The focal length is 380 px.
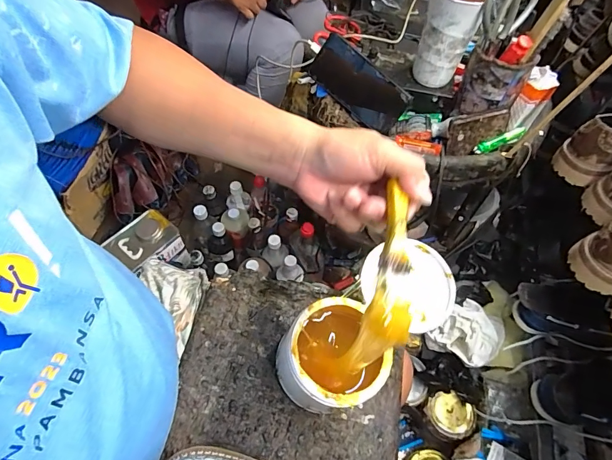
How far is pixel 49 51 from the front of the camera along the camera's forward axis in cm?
25.7

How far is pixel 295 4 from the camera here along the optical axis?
3.339 ft

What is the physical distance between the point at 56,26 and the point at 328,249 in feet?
2.66

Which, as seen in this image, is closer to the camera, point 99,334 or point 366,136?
point 99,334

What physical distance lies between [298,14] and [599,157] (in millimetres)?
817

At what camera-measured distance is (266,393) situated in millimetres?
415

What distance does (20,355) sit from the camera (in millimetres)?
210

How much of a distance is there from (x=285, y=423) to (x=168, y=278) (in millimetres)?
229

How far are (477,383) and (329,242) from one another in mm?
469

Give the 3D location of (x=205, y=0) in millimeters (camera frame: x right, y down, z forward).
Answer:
(-259, -589, 969)

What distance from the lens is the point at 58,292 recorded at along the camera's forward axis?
23.5cm

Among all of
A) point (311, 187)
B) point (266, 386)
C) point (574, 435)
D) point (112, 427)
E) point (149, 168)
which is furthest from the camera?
point (149, 168)

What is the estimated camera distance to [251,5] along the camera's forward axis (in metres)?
0.89

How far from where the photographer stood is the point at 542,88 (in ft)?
1.73

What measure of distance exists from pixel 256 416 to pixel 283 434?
0.03 meters

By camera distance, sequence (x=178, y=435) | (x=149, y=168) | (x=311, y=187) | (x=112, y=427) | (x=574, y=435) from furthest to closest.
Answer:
(x=149, y=168)
(x=574, y=435)
(x=178, y=435)
(x=311, y=187)
(x=112, y=427)

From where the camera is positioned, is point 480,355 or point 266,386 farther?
point 480,355

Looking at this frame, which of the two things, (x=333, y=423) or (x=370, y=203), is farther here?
(x=333, y=423)

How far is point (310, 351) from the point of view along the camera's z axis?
39.4cm

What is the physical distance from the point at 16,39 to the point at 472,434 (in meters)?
0.89

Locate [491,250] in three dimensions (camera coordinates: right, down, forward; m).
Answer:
(0.427, 0.048, 0.866)

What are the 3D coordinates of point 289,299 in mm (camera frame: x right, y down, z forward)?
(-21, 88, 475)

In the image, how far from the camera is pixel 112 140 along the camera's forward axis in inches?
39.33
